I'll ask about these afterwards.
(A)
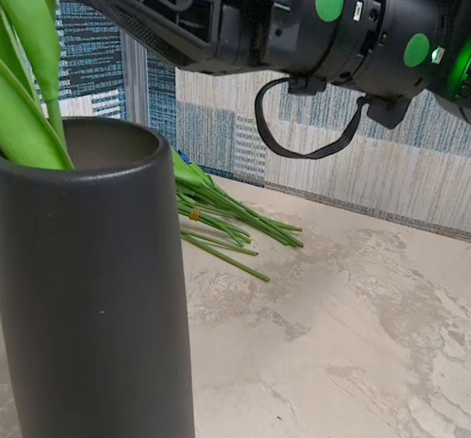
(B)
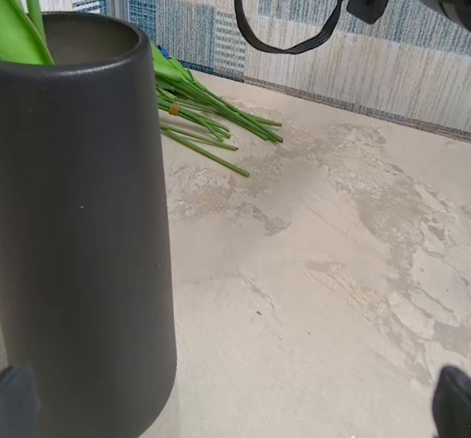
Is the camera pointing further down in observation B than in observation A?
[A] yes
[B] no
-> A
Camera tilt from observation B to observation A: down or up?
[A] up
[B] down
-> A
